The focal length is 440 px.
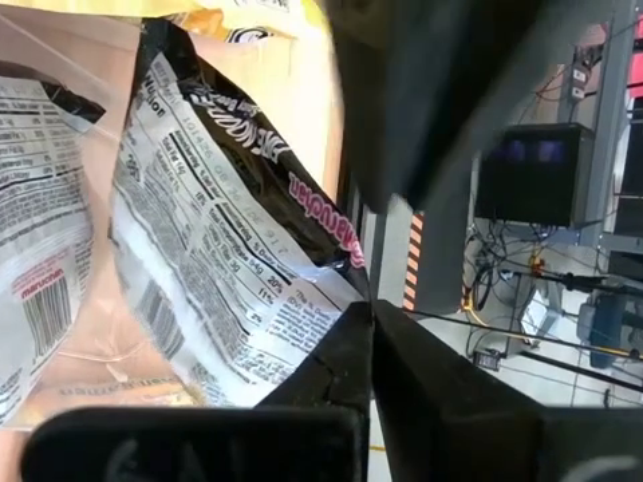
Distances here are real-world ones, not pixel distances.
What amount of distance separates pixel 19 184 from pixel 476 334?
8.485ft

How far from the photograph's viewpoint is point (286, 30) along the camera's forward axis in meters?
0.160

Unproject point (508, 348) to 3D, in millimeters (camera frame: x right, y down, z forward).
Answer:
(1138, 658, 2620)

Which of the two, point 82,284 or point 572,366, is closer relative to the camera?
point 82,284

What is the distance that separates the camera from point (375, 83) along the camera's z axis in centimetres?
7.0

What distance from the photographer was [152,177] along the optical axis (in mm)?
141

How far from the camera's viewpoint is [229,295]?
0.128m

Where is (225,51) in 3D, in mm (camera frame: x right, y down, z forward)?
(-60, -119, 273)

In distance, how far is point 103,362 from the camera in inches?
9.49

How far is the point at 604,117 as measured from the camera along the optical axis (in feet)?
6.919

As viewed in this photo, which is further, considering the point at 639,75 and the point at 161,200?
the point at 639,75

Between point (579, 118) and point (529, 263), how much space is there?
91.0cm

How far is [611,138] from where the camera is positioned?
207.9 cm

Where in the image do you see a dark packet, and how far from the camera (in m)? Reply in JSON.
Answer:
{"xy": [228, 229], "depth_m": 0.126}

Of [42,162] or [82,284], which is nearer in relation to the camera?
[42,162]

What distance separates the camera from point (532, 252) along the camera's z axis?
2703 mm

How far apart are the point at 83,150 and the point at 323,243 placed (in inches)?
6.51
